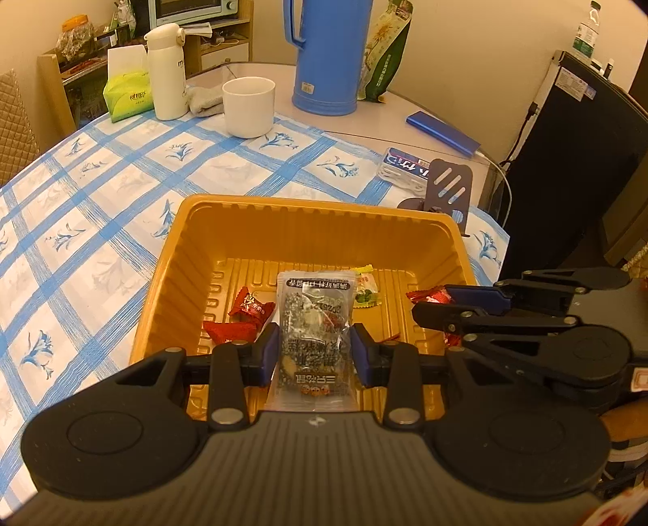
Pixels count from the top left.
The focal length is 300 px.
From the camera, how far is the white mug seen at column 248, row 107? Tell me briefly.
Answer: It's roughly 40.2 centimeters from the lens.
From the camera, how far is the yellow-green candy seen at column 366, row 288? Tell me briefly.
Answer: It's roughly 28.9 centimeters from the lens.
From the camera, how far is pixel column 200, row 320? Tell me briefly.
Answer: It's roughly 26.0 centimeters from the lens.
